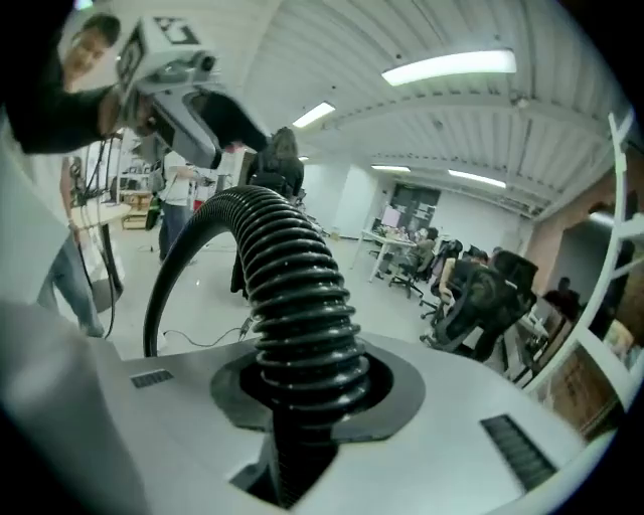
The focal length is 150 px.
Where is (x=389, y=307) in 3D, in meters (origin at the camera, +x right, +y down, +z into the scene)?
(0.972, 0.720, 1.937)

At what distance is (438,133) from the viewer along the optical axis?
1894 millimetres

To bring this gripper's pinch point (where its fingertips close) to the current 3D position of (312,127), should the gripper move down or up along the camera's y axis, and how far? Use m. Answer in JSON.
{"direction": "up", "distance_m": 3.334}

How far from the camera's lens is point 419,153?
9.684 feet

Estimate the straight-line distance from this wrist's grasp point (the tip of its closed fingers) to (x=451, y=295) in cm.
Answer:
160.8

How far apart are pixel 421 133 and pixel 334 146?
2737mm

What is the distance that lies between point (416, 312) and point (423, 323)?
242mm

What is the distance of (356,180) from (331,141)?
1.416 meters

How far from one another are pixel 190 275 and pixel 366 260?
11.486 ft

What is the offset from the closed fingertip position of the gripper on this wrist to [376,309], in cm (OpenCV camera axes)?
(74.6, 64.5, 173.0)

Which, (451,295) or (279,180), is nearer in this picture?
(279,180)

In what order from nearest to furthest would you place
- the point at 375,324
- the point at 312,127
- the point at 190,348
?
the point at 190,348 < the point at 375,324 < the point at 312,127

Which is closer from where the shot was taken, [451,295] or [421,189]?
[451,295]

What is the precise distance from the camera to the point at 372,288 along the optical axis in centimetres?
236.1

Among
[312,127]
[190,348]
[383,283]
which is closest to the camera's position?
[190,348]

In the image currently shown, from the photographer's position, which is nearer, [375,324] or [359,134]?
[375,324]

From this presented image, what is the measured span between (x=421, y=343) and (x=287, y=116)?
4.813m

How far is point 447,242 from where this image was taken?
6.246ft

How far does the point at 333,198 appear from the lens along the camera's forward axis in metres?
4.732

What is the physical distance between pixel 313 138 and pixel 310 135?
0.198 metres

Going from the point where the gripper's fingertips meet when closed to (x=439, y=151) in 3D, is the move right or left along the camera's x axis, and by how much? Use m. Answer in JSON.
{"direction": "right", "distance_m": 2.636}

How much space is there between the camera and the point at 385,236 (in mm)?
2436

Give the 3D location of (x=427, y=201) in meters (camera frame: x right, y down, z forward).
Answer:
(3.568, -1.772, 4.298)

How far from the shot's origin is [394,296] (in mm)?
2268

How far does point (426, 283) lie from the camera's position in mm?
3180

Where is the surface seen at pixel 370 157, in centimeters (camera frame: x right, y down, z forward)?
(164.8, -313.5, 427.7)

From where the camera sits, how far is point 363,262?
351.8 centimetres
